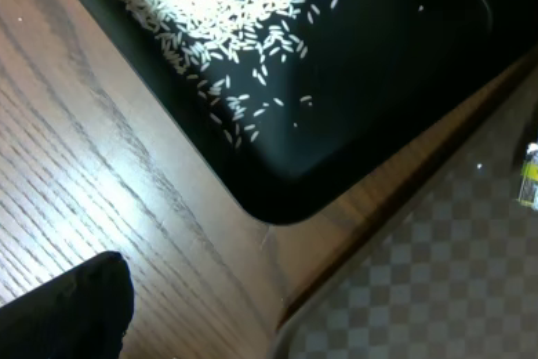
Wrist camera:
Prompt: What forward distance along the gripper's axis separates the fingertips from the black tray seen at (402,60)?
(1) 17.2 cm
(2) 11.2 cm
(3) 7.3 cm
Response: (1) 17.2 cm

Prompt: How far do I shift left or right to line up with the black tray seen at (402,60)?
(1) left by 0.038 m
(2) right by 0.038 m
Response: (2) right by 0.038 m

